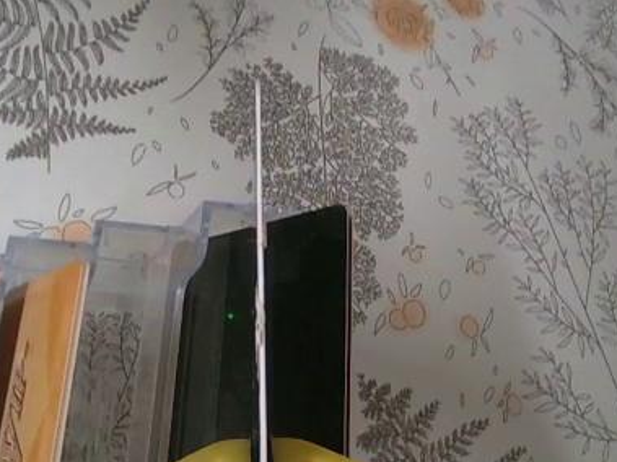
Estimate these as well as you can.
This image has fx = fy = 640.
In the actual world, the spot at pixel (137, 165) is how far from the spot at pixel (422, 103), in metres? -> 0.132 metres.
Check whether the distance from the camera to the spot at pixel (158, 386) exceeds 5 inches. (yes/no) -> Yes.
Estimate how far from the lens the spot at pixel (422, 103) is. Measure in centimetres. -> 29.4 centimetres.
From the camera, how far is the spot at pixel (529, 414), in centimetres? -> 25.8 centimetres.
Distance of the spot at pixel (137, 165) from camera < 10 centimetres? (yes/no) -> No.
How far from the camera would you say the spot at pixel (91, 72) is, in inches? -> 9.9 inches.
